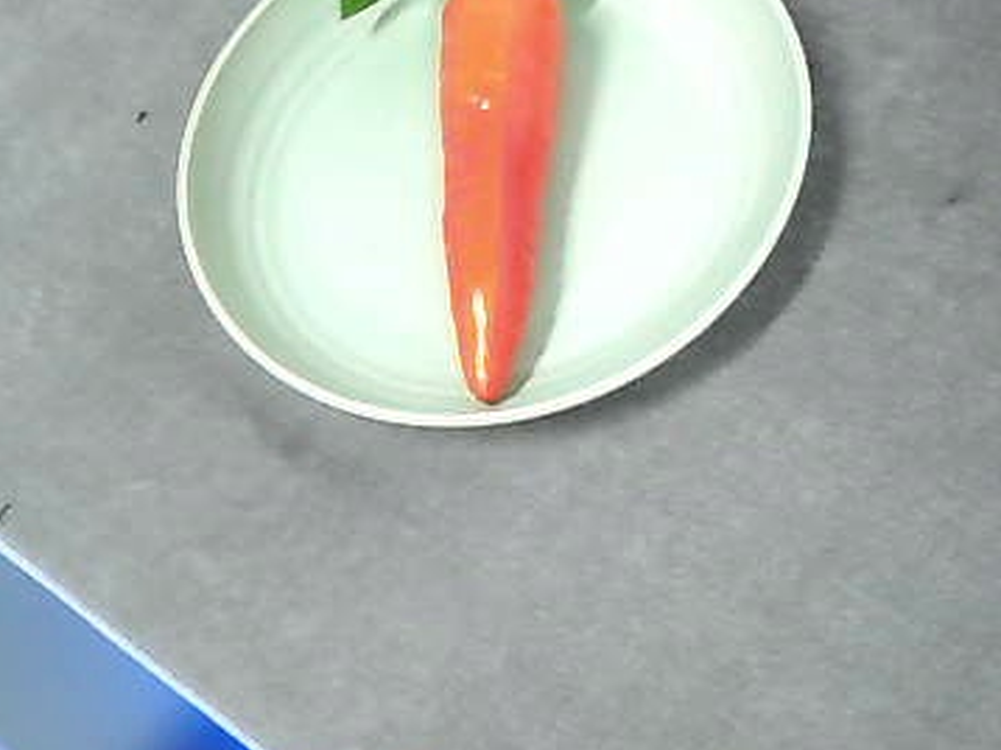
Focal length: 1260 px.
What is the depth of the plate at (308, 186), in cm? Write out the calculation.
Physical size ~ 20.0 cm
Opposite edges: (179, 176), (807, 143)
Size in the image = sqrt((807 - 179)**2 + (176 - 143)**2) = 629 px
Depth = focal length * physical size / size in the image = 1260 * 20.0 / 629 = 40.1 cm
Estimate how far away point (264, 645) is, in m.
0.382
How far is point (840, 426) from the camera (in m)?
0.364
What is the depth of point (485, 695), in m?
0.362
